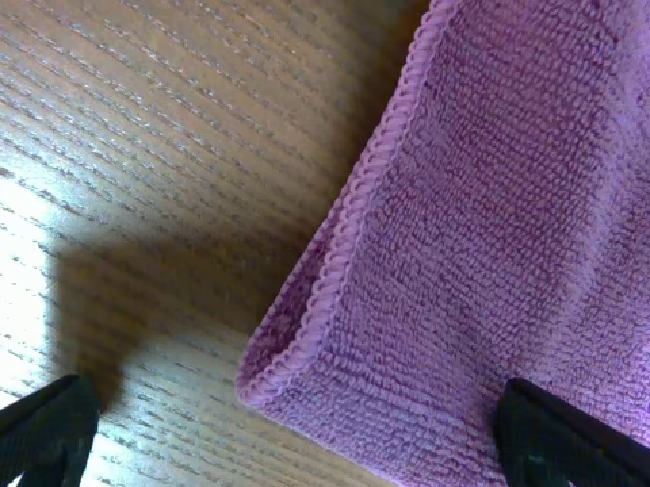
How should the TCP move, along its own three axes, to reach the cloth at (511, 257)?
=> right by 5.0 centimetres, up by 2.7 centimetres, forward by 1.6 centimetres
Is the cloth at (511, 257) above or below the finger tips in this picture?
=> above
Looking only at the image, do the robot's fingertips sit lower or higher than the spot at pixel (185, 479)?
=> higher
